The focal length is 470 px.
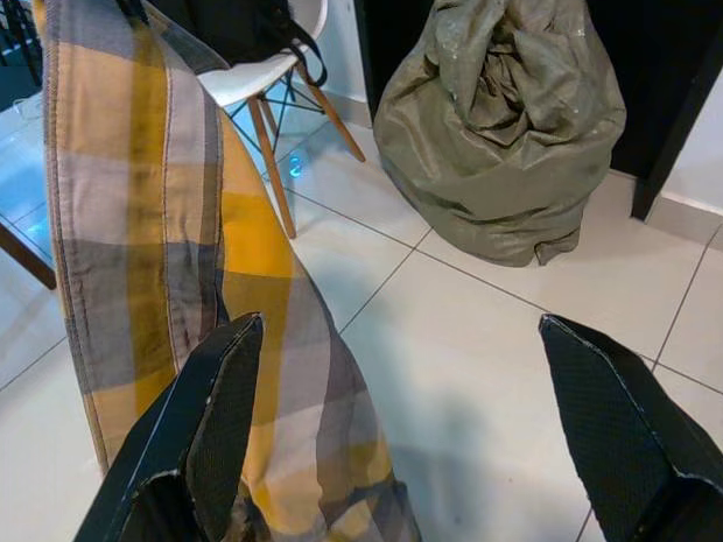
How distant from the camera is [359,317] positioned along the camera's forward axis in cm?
108.0

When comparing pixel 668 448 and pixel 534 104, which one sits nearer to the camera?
pixel 668 448

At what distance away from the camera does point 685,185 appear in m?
0.995

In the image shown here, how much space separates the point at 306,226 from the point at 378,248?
8.87 inches

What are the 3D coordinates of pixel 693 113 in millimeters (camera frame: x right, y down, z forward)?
(637, -302, 891)

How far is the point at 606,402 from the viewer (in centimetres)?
8.4

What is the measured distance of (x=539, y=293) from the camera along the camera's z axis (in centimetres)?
103.7

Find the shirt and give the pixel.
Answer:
(142,237)

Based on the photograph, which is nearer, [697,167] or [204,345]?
[204,345]

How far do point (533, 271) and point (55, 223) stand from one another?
3.424 ft

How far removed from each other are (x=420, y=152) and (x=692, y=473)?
1.043 m

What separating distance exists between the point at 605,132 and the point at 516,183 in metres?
0.181

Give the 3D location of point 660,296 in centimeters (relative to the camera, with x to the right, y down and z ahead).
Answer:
(63.1, 5.4, 98.5)

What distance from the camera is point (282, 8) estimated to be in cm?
99.3

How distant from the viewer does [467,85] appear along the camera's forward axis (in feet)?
2.846

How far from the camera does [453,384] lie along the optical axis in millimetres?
940

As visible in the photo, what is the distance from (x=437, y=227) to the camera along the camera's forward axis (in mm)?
1161

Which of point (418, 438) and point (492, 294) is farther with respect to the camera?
point (492, 294)
